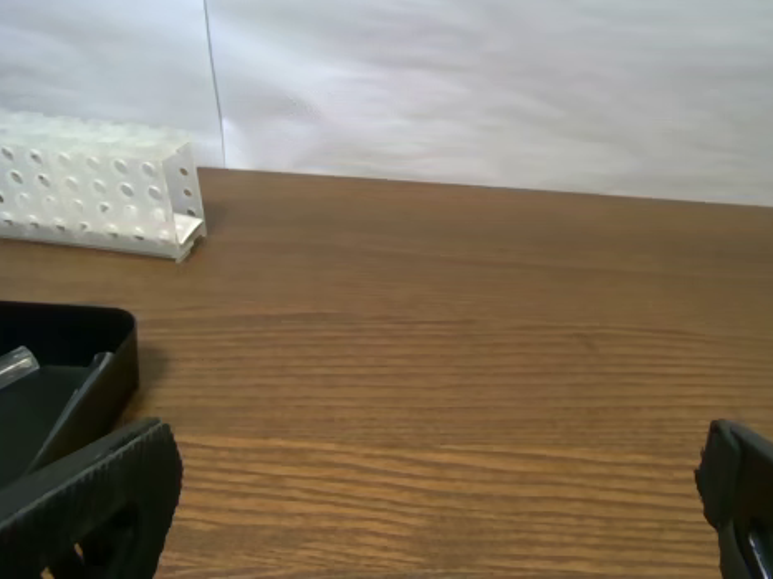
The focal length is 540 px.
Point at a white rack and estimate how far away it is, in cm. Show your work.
Location: (67, 181)
Edges: (61, 242), (76, 120)
Size in the image = √((76 - 61)² + (242 - 120)²) = 123 px
True size ≈ 10.3 cm
Distance from the camera = focal length × true size / size in the image = 540 × 10.3 / 123 = 45.2 cm
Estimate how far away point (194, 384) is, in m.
0.338
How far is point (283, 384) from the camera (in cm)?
34.5
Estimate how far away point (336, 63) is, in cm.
56.0
